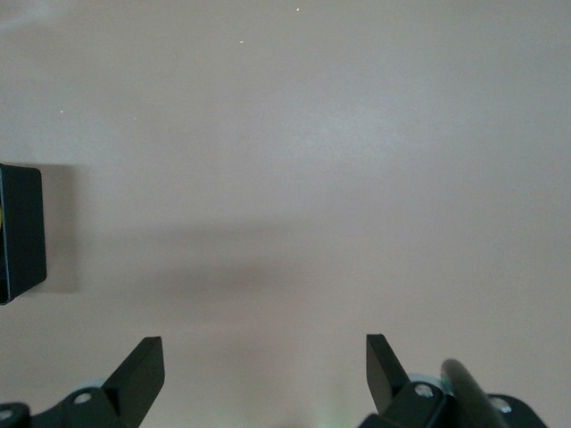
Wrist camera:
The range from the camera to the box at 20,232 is 58.5 cm.
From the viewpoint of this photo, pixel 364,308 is 66.2 cm away.
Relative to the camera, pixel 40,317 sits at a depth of 68.1 cm.
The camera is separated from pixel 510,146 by 61.7 cm.
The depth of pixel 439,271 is 65.0 cm.
